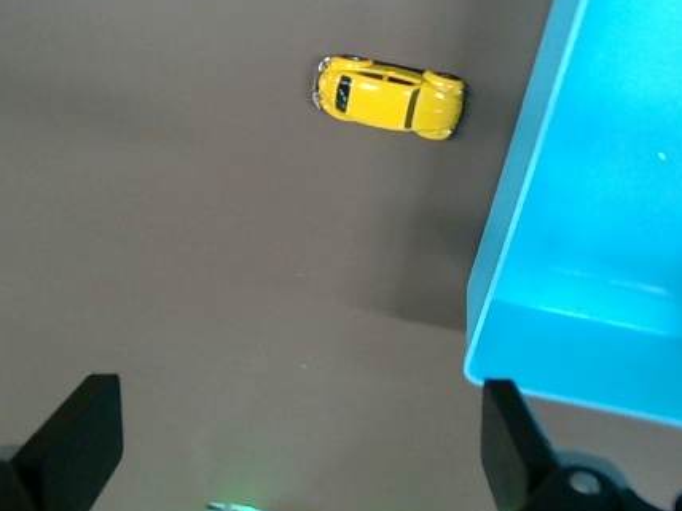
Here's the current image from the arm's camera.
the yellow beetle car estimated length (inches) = 4.3
